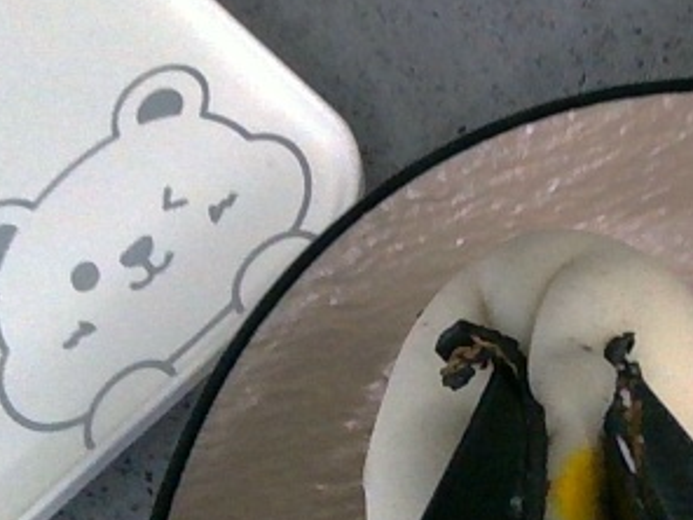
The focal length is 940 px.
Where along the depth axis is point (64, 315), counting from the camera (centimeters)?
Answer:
29.4 centimeters
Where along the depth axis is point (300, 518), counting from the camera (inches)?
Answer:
7.8 inches
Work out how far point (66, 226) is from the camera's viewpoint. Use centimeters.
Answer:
31.0 centimeters
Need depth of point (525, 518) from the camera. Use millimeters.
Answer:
73 millimeters
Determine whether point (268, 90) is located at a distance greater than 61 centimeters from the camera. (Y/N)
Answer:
N
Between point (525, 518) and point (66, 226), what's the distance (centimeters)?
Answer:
26.1 centimeters
